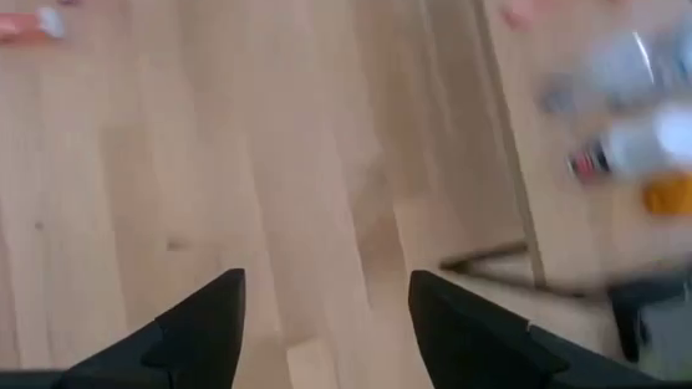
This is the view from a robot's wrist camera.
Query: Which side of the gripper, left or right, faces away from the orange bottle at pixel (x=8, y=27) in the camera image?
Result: Right
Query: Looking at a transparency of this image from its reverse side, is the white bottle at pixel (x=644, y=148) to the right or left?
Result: Left
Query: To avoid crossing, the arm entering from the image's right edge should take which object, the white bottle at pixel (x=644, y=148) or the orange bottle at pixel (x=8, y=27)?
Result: The white bottle
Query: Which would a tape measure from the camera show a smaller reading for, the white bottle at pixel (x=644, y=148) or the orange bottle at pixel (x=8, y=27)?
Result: The white bottle
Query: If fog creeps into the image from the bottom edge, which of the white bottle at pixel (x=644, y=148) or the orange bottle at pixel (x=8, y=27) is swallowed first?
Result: The white bottle
